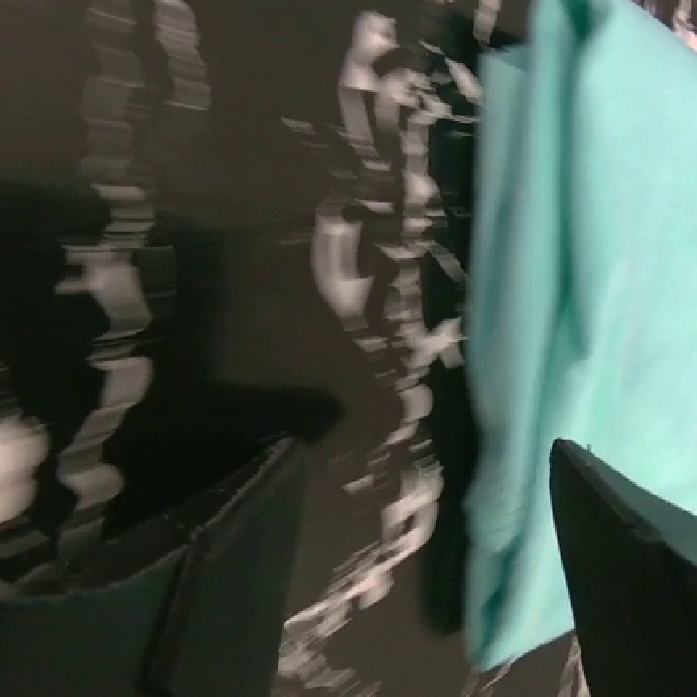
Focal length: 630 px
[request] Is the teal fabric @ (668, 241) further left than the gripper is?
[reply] No.
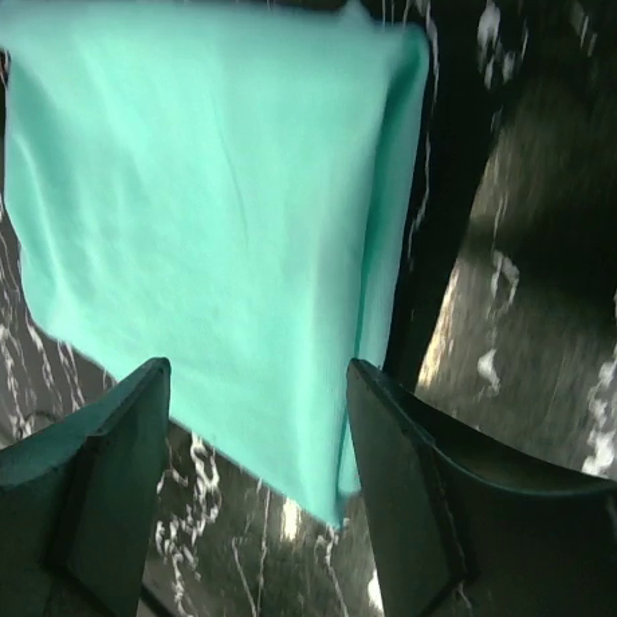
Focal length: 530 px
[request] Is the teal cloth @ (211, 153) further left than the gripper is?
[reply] Yes.
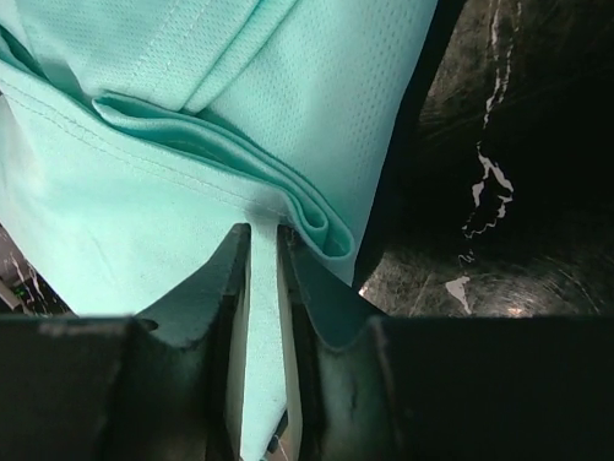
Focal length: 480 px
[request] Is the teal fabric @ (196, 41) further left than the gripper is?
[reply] Yes.
